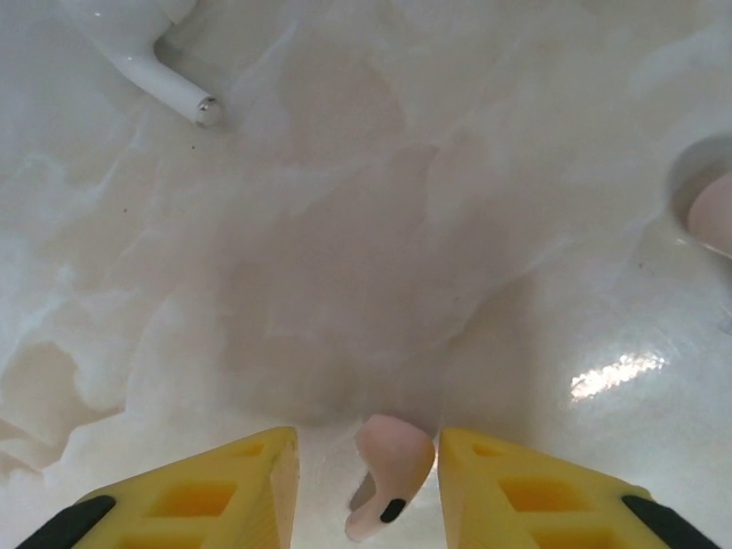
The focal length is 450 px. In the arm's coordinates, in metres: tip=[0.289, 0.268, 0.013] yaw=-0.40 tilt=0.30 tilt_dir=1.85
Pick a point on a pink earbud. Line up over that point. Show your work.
Pink earbud: pixel (388, 469)
Going straight down, the gripper lands at: (369, 449)
Offset right in the picture ≈ 0.004 m
Offset up in the picture ≈ -0.003 m
Picture right, in the arm's axes = (cos(yaw), sin(yaw)) = (cos(-0.40), sin(-0.40)) = (0.921, -0.389)
Picture up, in the arm's axes = (-sin(yaw), cos(yaw)) = (0.389, 0.921)
Move = offset right × picture right + offset up × picture up = 0.004 × (0.921, -0.389) + (-0.003) × (0.389, 0.921) = (0.003, -0.004) m
New position = tip + move = (0.289, 0.268) + (0.003, -0.004) = (0.292, 0.264) m
Distance to move = √(0.003² + (-0.004)²) = 0.005 m
Lined up before moving (within 0.02 m)? 0.005 < 0.02, so yes
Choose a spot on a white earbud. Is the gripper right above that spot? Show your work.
White earbud: pixel (160, 74)
Going straight down, the gripper lands at: (369, 449)
Offset right in the picture ≈ -0.039 m
Offset up in the picture ≈ 0.075 m
Picture right, in the arm's axes = (cos(yaw), sin(yaw)) = (cos(-0.40), sin(-0.40)) = (0.921, -0.389)
Picture up, in the arm's axes = (-sin(yaw), cos(yaw)) = (0.389, 0.921)
Move = offset right × picture right + offset up × picture up = -0.039 × (0.921, -0.389) + 0.075 × (0.389, 0.921) = (-0.007, 0.084) m
New position = tip + move = (0.289, 0.268) + (-0.007, 0.084) = (0.282, 0.352) m
Distance to move = √((-0.007)² + 0.084²) = 0.084 m
Lined up (within 0.02 m)? 0.084 ≥ 0.02, so no
